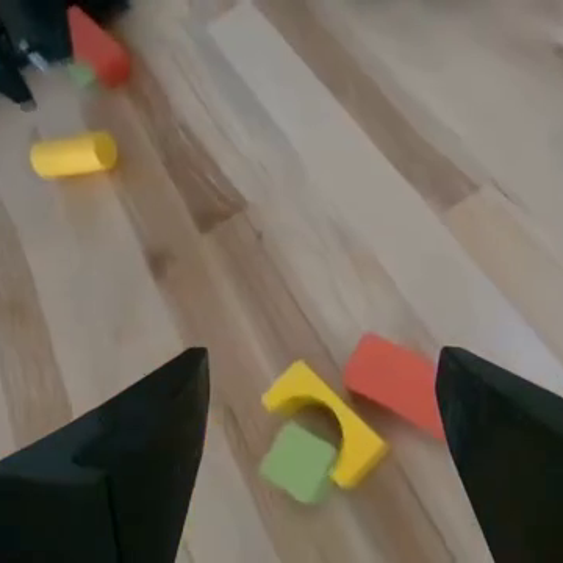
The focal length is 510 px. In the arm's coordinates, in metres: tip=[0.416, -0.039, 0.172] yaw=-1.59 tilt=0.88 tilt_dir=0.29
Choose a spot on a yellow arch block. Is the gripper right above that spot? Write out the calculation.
Yellow arch block: at (352, 437)
Where the gripper would land: (413, 468)
Offset right in the image: about -0.025 m
Offset up in the image: about 0.012 m
Image right, in the arm's axes = (cos(yaw), sin(yaw)) = (cos(-1.59), sin(-1.59)) = (-0.019, -1.000)
Image up, in the arm's axes = (-sin(yaw), cos(yaw)) = (1.000, -0.019)
Move = offset right * image right + offset up * image up = -0.025 * (-0.019, -1.000) + 0.012 * (1.000, -0.019) = (0.012, 0.025) m
New position = tip + move = (0.416, -0.039) + (0.012, 0.025) = (0.428, -0.014) m
Distance to move = sqrt(0.012^2 + 0.025^2) = 0.028 m
Lined up (within 0.02 m)? 0.028 >= 0.02, so no
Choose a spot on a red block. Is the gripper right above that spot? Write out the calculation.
Red block: at (398, 380)
Where the gripper would land: (413, 468)
Offset right in the image: about -0.001 m
Offset up in the image: about 0.037 m
Image right, in the arm's axes = (cos(yaw), sin(yaw)) = (cos(-1.59), sin(-1.59)) = (-0.019, -1.000)
Image up, in the arm's axes = (-sin(yaw), cos(yaw)) = (1.000, -0.019)
Move = offset right * image right + offset up * image up = -0.001 * (-0.019, -1.000) + 0.037 * (1.000, -0.019) = (0.037, 0.000) m
New position = tip + move = (0.416, -0.039) + (0.037, 0.000) = (0.453, -0.039) m
Distance to move = sqrt(0.037^2 + 0.000^2) = 0.037 m
Lined up (within 0.02 m)? 0.037 >= 0.02, so no
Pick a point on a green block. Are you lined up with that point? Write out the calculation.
Green block: at (296, 460)
Where the gripper would land: (413, 468)
Offset right in the image: about -0.053 m
Offset up in the image: about 0.002 m
Image right, in the arm's axes = (cos(yaw), sin(yaw)) = (cos(-1.59), sin(-1.59)) = (-0.019, -1.000)
Image up, in the arm's axes = (-sin(yaw), cos(yaw)) = (1.000, -0.019)
Move = offset right * image right + offset up * image up = -0.053 * (-0.019, -1.000) + 0.002 * (1.000, -0.019) = (0.003, 0.053) m
New position = tip + move = (0.416, -0.039) + (0.003, 0.053) = (0.419, 0.014) m
Distance to move = sqrt(0.003^2 + 0.053^2) = 0.053 m
Lined up (within 0.02 m)? 0.053 >= 0.02, so no
